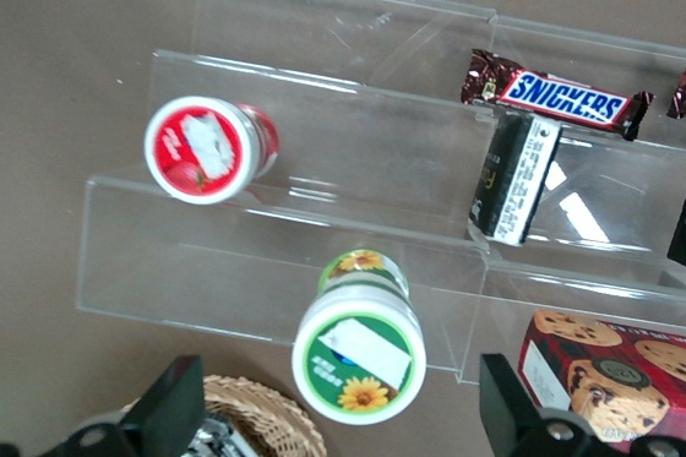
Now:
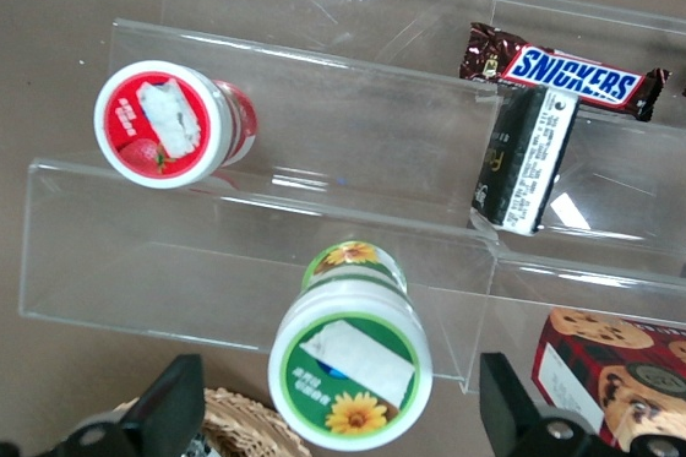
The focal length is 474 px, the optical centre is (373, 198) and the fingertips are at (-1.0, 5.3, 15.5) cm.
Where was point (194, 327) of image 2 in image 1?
[224, 322]
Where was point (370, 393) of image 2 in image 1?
[375, 378]
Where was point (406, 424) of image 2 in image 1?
[403, 404]
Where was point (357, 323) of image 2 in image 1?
[365, 321]
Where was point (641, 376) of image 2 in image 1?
[603, 369]
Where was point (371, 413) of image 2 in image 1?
[375, 394]
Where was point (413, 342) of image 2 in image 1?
[410, 338]
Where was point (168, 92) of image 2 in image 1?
[207, 123]
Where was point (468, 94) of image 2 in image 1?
[467, 117]
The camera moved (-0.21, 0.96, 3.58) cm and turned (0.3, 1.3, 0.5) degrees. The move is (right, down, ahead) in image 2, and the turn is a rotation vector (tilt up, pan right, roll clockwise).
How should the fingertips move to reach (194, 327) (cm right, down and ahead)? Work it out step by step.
In image 1: (224, 322)
Lens distortion: small
Without the rotation = (224, 322) rotated by (-0.3, -1.3, -0.5) degrees = (213, 327)
Parallax in x = 213 - 194 = 19 px
Pixels from centre = 213 - 373 = -160 px
Depth = (focal length * move right - pixels from centre * move ahead) / parallax = (474 * (-0.21) - (-160) * 3.58) / 19 = (-99.54 - (-572.8)) / 19 = 473.26 / 19 = 24.9 cm
Right of the camera ~ -9.5 cm
Down from the camera ~ 6.9 cm
Offset = (right, down, depth) - fingertips = (-9.5, 6.9, 24.9) - (-1.0, 5.3, 15.5) = (-8.5, 1.6, 9.4) cm
Is that point where the fingertips would close? no
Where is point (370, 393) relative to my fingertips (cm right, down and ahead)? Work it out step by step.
In image 1: (375, 378)
Lens distortion: small, but there's too little parallax to triangulate reliably
Depth by eye ~ 15.4 cm
Right of the camera = (x - centre x) * depth / focal length = (370 - 373) * 15.4 / 474 = -0.1 cm
Down from the camera = (y - centre y) * depth / focal length = (393 - 198) * 15.4 / 474 = 6.3 cm
Offset = (right, down, depth) - fingertips = (-0.1, 6.3, 15.4) - (-1.0, 5.3, 15.5) = (0.9, 1.0, -0.1) cm
Is that point where the fingertips would close? maybe
